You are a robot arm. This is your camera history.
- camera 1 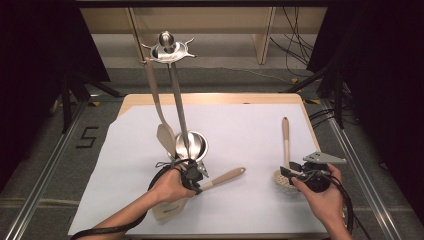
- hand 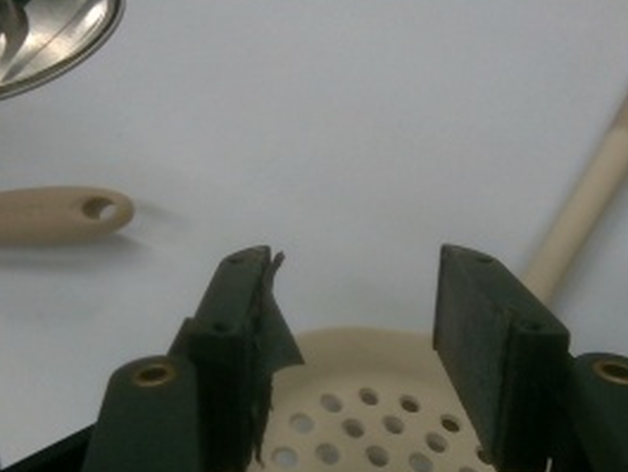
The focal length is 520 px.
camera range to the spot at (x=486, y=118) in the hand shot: 237 mm
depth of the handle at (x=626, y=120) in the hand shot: 207 mm
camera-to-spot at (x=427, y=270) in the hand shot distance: 193 mm
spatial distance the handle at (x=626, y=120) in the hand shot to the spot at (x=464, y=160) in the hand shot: 63 mm
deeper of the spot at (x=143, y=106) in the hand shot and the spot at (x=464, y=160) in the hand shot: the spot at (x=143, y=106) in the hand shot
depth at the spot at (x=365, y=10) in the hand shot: 299 mm
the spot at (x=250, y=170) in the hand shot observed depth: 235 mm
